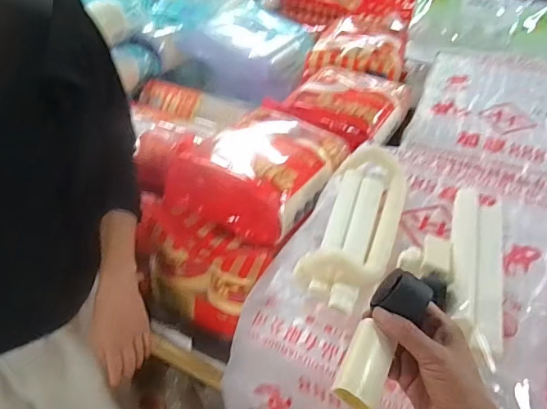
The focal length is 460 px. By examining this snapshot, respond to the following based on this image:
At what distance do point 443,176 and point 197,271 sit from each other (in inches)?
17.85

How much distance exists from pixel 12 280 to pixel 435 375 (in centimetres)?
54.6

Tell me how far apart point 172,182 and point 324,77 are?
1.545 feet

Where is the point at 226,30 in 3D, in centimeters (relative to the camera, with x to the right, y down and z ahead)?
(-13.2, -48.9, 129.1)

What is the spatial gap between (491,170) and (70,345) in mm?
760

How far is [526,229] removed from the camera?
0.687m

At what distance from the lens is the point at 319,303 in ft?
1.982

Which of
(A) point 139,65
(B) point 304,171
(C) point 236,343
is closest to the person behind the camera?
(C) point 236,343

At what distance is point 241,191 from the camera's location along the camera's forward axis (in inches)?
29.51

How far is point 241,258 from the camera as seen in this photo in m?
0.767

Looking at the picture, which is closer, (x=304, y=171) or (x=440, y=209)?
(x=440, y=209)

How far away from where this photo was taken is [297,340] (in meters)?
0.578

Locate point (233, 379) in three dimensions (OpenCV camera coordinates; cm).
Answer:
(-5.6, 24.9, 65.2)

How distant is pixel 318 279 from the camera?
617mm

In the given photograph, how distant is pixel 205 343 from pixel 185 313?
0.211ft

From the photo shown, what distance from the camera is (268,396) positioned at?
65.3 centimetres

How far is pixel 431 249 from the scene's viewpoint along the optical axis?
63.4 cm

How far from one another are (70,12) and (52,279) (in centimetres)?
36.0

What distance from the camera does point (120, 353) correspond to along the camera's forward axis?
0.655 m

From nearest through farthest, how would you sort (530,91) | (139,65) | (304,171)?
(304,171)
(530,91)
(139,65)

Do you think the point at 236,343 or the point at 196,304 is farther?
the point at 196,304

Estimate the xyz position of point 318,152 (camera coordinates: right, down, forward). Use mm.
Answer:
(82, -95, 841)

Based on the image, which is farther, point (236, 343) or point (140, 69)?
point (140, 69)
